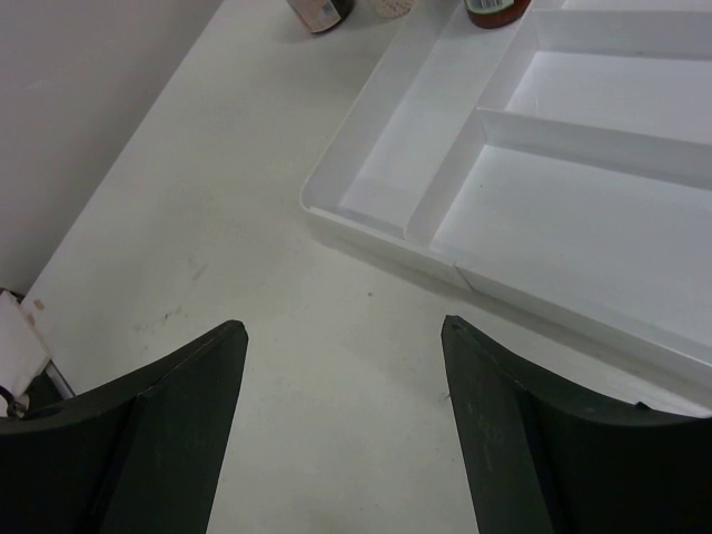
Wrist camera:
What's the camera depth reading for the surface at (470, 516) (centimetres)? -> Roughly 22.3 centimetres.
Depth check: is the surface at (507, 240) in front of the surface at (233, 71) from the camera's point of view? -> Yes.
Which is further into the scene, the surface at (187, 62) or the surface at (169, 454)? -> Farther: the surface at (187, 62)
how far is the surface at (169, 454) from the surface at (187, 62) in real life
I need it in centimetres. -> They're about 62.2 centimetres apart.
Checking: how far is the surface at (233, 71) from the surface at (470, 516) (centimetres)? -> 51.1 centimetres or so.
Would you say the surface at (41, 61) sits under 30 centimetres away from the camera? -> No.
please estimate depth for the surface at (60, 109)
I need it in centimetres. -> Approximately 56.7 centimetres.
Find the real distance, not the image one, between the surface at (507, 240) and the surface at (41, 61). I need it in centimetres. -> roughly 60.3 centimetres
